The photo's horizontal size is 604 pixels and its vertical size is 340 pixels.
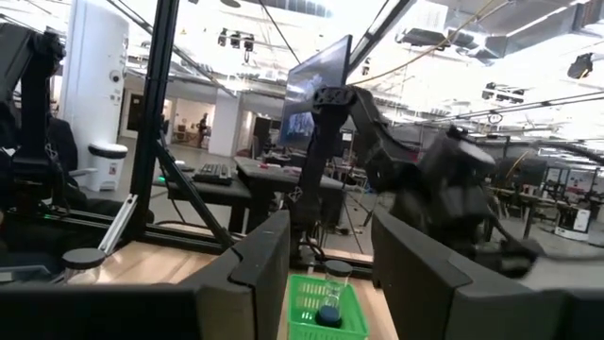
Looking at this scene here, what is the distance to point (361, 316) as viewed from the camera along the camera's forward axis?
17.39 inches

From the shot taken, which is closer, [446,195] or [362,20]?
[446,195]

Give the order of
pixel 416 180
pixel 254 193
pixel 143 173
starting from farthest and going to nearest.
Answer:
pixel 254 193 → pixel 143 173 → pixel 416 180

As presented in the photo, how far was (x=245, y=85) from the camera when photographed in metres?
4.937

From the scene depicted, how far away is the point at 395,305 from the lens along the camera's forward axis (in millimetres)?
84

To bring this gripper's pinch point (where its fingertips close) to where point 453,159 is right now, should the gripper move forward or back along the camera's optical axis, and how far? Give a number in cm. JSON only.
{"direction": "forward", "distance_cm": 25.2}

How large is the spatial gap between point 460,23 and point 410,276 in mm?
4377

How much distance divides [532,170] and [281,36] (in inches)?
158.04

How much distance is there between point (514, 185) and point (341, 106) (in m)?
4.754

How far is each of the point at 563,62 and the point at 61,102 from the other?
649.2 centimetres

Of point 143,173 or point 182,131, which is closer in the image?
point 143,173

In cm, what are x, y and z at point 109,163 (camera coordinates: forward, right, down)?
(383.5, -242.0, -8.8)

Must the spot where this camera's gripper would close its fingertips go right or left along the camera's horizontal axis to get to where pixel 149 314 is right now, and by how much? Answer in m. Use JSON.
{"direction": "left", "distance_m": 0.028}

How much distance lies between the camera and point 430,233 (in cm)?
36.2

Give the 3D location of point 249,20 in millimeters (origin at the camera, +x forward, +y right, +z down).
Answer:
(4644, -798, -2289)

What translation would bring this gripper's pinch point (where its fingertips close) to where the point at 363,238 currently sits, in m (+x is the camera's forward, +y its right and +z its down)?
(3.662, 0.748, 0.812)

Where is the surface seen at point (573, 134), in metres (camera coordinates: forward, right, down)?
(4.587, 4.095, -0.547)

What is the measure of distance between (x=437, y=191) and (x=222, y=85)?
194.68 inches

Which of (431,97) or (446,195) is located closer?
(446,195)

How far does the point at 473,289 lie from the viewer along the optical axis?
57 mm

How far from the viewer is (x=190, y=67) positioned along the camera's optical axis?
4.852 metres

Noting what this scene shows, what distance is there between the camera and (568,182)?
470.1cm

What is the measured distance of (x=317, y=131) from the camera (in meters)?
0.657

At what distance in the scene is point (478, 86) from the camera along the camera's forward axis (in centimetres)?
480.3

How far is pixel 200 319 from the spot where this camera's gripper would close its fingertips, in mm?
75

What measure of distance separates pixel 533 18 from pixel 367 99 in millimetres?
4005

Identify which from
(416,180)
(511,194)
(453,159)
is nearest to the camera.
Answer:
(453,159)
